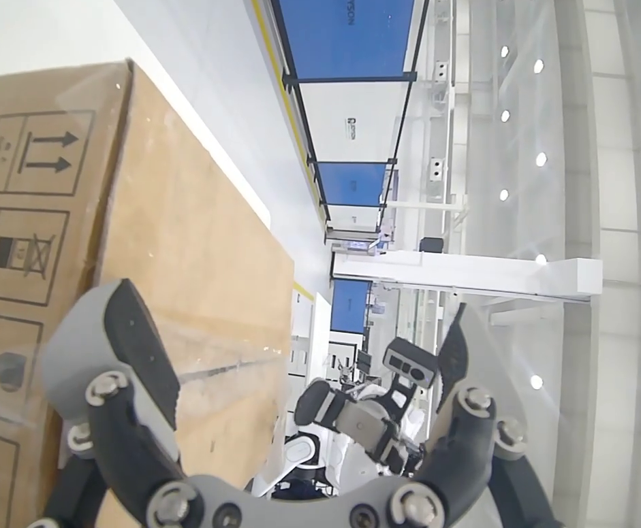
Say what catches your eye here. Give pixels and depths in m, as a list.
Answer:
- box (192, 252): 0.164 m

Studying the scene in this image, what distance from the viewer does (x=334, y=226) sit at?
626.4 cm

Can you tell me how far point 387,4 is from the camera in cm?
226.2

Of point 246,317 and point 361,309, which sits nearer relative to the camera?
point 246,317

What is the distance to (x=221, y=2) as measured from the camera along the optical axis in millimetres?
1775

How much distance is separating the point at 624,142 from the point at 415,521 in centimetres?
633.9

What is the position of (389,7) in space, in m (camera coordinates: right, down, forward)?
(0.464, -1.727, 2.286)

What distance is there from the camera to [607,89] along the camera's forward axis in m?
4.637

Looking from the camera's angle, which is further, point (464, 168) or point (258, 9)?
point (464, 168)

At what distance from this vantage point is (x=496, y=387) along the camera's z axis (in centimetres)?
8.8

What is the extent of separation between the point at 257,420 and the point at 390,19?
283.8 cm

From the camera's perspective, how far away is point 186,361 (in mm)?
162

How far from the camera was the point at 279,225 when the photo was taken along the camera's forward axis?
3.343m

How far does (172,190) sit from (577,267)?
601.4cm

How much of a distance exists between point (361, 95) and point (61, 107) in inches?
133.25

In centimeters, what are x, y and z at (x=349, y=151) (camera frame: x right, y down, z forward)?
(33.9, -134.0, 402.8)

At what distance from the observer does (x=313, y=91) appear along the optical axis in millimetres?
3086

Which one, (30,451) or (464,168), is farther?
(464,168)
